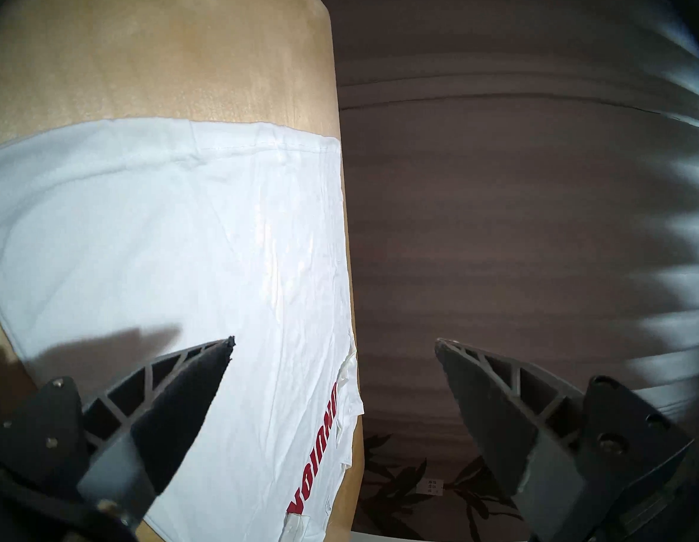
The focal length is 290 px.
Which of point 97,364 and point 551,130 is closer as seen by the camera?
point 97,364

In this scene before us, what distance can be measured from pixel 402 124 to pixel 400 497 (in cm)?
158.6

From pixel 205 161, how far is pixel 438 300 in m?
1.112

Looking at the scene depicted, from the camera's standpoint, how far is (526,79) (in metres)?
0.823

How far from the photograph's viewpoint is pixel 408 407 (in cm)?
142.9

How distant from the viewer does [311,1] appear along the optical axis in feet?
1.110

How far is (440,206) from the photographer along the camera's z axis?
1.032 m

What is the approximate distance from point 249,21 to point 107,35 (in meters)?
0.155

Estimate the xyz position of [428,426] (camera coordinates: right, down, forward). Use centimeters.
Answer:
(41.5, 81.0, 146.1)

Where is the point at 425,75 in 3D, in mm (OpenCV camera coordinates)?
(254, -643, 882)

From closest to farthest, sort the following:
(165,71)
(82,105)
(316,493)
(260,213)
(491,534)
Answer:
(82,105) < (165,71) < (260,213) < (316,493) < (491,534)

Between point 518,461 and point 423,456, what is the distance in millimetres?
1858

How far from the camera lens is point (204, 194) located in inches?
7.07

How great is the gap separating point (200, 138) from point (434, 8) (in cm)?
104.8

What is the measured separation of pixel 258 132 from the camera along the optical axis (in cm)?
23.5

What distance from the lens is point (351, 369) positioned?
57.5cm

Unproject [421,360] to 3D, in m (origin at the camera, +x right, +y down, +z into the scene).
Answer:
(0.327, 0.404, 1.301)

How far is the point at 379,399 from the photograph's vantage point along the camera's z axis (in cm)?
144.6

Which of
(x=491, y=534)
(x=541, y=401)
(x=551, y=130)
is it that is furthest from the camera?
(x=491, y=534)

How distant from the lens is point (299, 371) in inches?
13.55

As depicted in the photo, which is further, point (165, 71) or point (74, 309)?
point (165, 71)

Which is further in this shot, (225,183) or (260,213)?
(260,213)

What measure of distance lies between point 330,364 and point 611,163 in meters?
1.155
